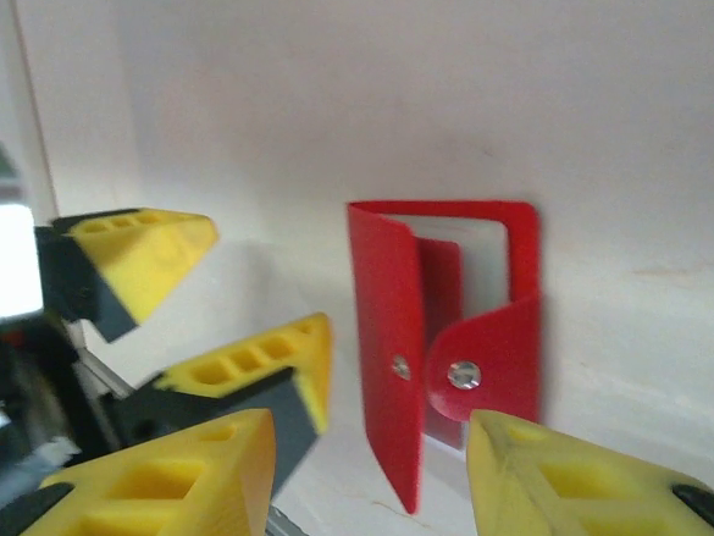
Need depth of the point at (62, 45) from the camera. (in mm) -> 443
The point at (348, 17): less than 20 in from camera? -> yes
